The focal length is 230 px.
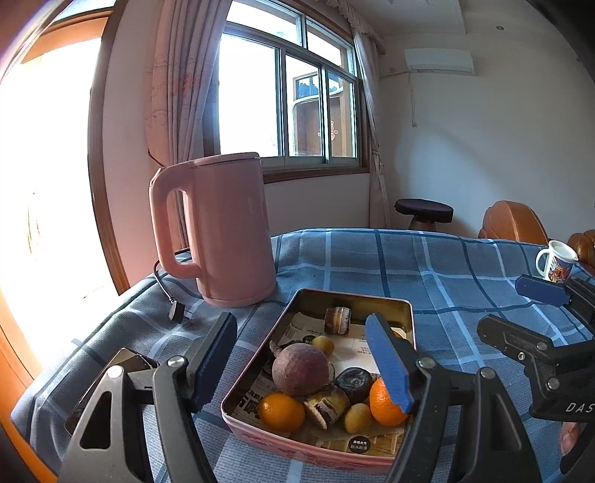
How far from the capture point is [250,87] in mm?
1099

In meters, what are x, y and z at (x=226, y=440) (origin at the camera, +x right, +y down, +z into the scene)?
(-0.065, 0.163, 0.146)

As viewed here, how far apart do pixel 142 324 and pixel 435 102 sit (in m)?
2.894

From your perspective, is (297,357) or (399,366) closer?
(399,366)

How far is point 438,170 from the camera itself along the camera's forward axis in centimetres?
208.0

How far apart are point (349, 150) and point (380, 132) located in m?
0.461

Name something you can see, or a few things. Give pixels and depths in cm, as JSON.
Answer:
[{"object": "pink kettle", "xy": [219, 230], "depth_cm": 30.5}, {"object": "blue checked cloth", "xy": [428, 268], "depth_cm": 39.9}, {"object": "dark stool", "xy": [424, 212], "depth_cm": 187.0}]

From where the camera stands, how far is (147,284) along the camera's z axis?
34.5cm

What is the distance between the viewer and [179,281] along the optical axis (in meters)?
0.369

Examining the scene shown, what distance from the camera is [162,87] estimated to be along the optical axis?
0.586 m

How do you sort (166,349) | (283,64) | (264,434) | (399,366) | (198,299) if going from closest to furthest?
(399,366), (264,434), (166,349), (198,299), (283,64)

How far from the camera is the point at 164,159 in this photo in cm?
73.9

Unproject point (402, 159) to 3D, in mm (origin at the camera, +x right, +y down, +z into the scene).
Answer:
(1193, -1122, 2299)

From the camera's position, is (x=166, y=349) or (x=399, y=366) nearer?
(x=399, y=366)

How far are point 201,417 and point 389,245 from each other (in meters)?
0.426

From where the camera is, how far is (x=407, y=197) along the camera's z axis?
2429 mm

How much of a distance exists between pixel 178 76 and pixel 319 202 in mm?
1335

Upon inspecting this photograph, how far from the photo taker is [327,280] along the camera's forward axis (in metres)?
0.397
